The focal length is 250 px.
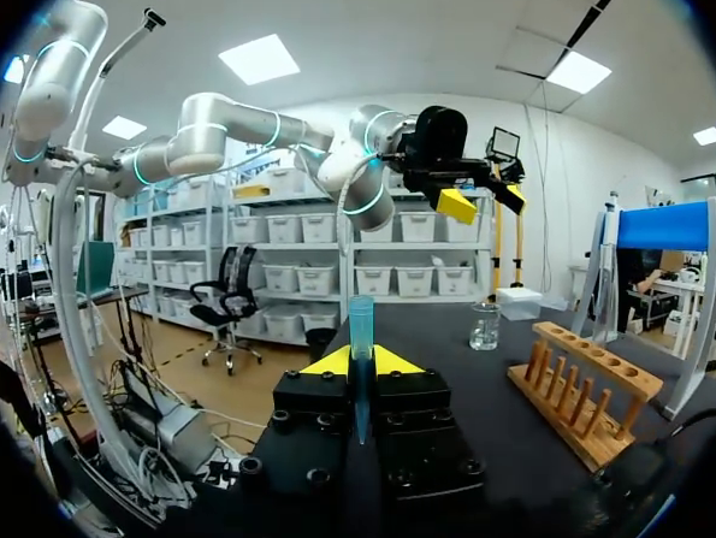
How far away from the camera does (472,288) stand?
2.080 m

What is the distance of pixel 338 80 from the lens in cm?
206.6

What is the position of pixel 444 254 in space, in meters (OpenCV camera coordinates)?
(0.792, -0.128, 2.232)

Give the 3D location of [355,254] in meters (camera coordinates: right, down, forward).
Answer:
(-0.020, -0.121, 2.122)

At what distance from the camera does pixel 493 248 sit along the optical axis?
1770 millimetres

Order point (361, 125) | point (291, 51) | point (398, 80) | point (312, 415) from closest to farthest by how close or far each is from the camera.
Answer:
point (312, 415), point (361, 125), point (291, 51), point (398, 80)

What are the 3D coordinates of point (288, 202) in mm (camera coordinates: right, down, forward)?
(-646, -604, 2226)

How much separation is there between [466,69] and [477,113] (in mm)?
578

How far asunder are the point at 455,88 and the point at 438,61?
49.7cm

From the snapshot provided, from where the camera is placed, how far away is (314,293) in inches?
79.51

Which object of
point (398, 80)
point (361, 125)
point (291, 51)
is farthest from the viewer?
point (398, 80)

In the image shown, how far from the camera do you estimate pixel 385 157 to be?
0.338 m

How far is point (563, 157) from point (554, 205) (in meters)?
0.666

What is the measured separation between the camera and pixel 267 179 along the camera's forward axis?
6.878ft

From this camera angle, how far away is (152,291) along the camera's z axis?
242.3 cm

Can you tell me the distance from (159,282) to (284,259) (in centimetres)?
169.5

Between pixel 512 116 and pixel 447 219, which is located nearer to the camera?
pixel 447 219

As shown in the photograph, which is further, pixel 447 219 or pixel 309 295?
pixel 309 295

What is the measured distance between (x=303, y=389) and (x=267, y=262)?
2515mm

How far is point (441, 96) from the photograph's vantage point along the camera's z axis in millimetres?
2198

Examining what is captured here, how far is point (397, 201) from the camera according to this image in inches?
89.62

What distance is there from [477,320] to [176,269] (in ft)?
9.604

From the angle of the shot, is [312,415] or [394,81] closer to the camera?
[312,415]
